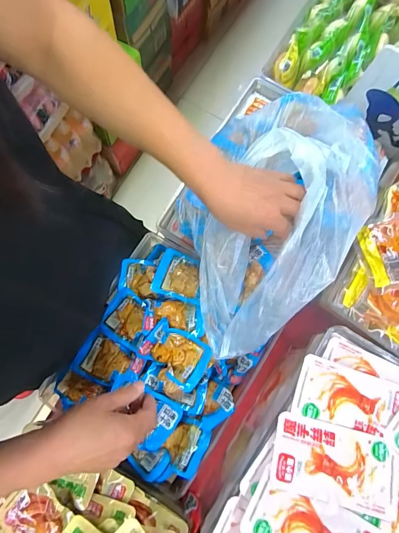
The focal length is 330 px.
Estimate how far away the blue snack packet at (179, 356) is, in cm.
46.3
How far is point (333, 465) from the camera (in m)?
0.341
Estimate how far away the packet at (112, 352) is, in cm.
48.2
